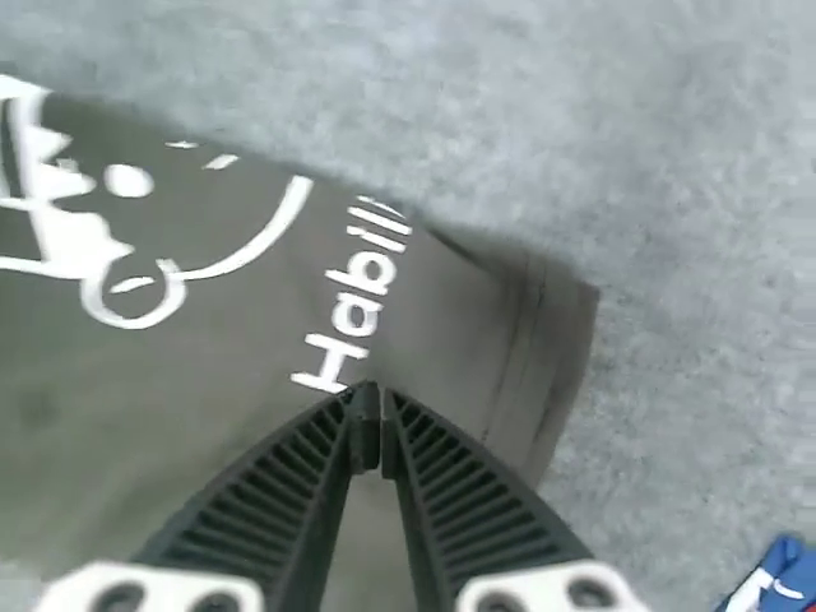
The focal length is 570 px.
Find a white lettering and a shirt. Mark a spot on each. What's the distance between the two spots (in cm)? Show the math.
White lettering: pixel (358, 307), depth ≈ 19.7 cm
Shirt: pixel (191, 381), depth ≈ 18.4 cm
Offset across the image ≈ 5.7 cm
Depth offset = 19.7 - 18.4 = 1.3 cm
Distance = √(offset across the image² + depth offset²) = √(5.7² + 1.3²) = 5.8 cm
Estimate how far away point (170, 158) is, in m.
0.189
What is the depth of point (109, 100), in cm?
18.6
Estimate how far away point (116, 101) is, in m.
0.187
